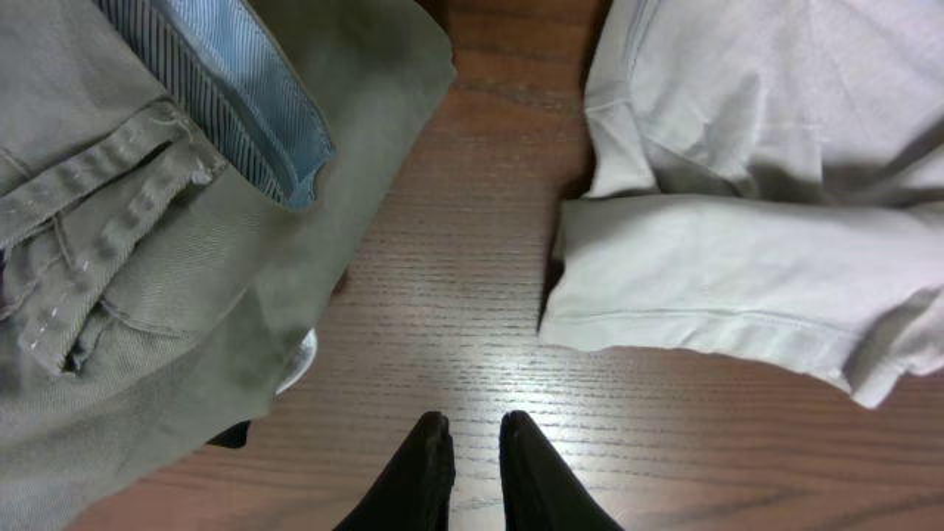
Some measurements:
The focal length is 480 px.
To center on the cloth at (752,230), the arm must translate right.
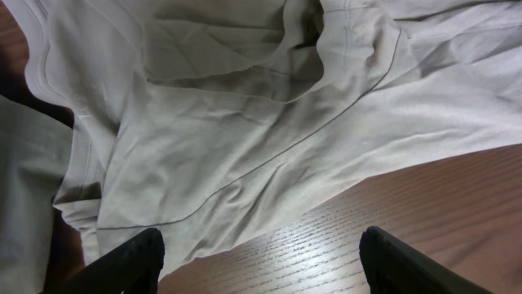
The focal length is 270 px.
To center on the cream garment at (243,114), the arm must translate left.
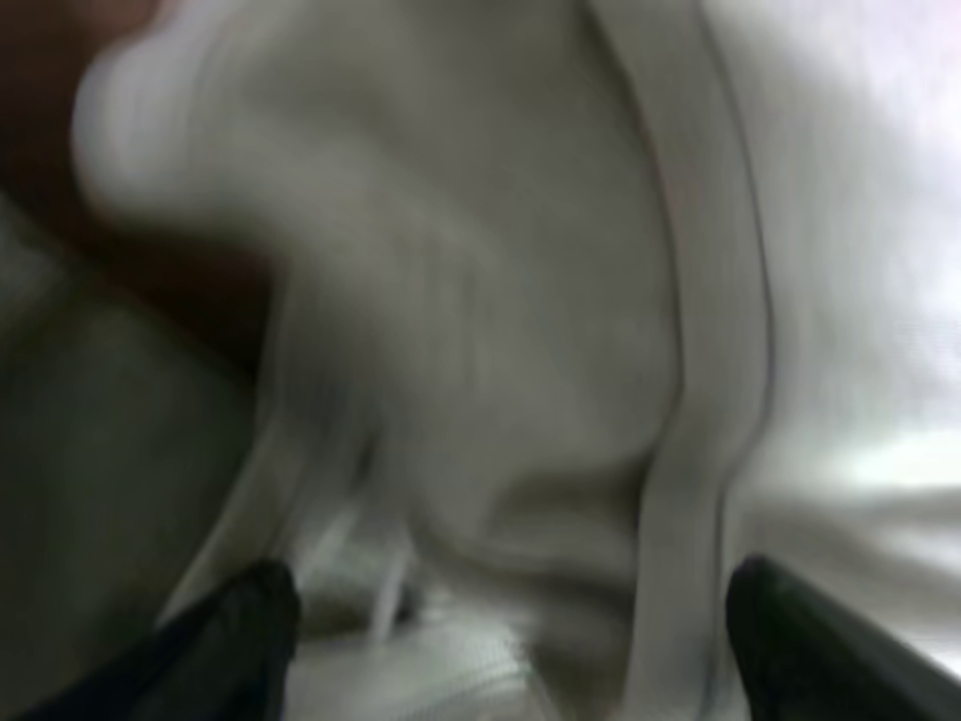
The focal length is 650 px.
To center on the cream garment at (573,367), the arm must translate right.
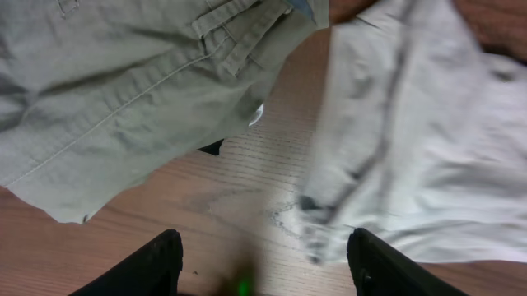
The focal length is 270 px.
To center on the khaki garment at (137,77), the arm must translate left.
